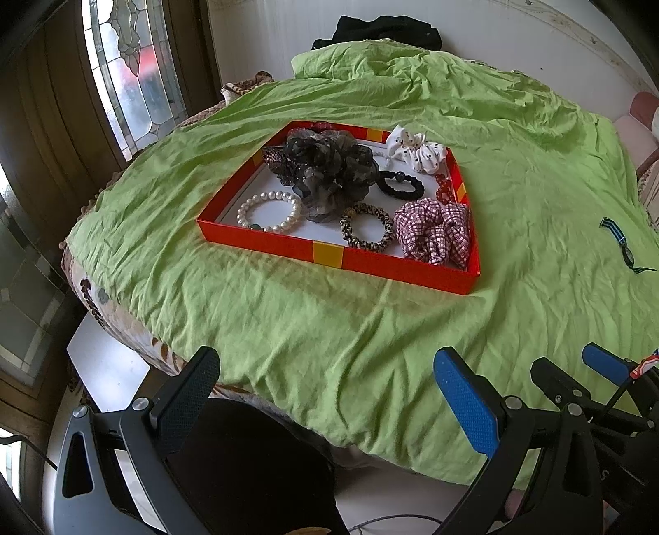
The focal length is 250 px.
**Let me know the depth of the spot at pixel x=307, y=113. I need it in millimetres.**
460 mm.

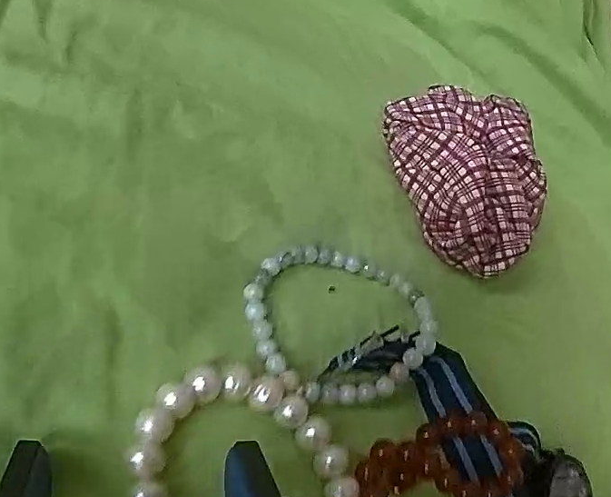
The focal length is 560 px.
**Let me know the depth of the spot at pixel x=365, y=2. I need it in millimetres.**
288 mm.

